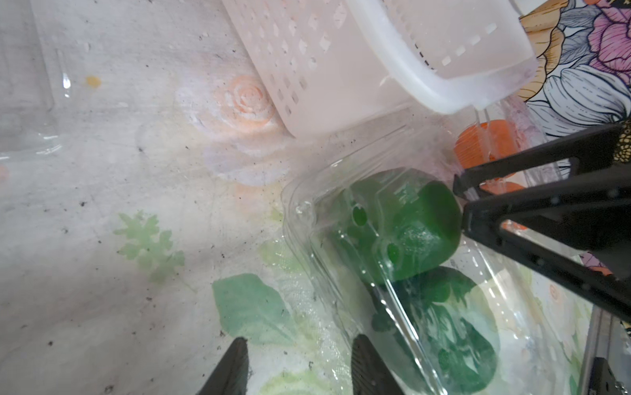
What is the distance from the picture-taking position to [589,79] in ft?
1.627

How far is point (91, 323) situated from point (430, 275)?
15.7 cm

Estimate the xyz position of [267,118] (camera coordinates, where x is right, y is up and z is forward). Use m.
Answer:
(-0.033, 0.050, 0.178)

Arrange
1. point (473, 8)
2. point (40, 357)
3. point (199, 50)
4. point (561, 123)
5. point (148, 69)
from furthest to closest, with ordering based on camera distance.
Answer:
point (561, 123) > point (473, 8) > point (199, 50) > point (148, 69) > point (40, 357)

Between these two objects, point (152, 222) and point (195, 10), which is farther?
point (195, 10)

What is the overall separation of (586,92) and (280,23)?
0.625 meters

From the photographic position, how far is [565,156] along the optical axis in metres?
0.160

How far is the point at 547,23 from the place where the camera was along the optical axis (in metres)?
0.521

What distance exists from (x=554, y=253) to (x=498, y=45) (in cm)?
21.5

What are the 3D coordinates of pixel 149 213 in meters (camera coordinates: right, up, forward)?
(-0.078, -0.007, 0.121)

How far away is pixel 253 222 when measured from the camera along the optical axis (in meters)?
0.149

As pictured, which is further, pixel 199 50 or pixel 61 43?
pixel 199 50

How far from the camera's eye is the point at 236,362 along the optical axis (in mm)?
79

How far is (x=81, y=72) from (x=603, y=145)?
0.897ft

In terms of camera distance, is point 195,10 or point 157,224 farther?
point 195,10

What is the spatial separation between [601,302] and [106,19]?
0.262 m

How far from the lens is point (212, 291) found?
0.415 feet

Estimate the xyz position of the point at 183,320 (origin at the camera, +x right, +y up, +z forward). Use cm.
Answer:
(-6.0, -5.2, 11.6)

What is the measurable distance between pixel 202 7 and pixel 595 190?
228mm

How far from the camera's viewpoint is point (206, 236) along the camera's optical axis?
0.435 ft

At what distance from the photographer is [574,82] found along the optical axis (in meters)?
0.511

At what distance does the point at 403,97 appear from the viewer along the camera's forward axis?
0.387 feet

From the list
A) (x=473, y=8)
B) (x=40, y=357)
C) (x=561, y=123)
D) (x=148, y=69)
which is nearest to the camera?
(x=40, y=357)
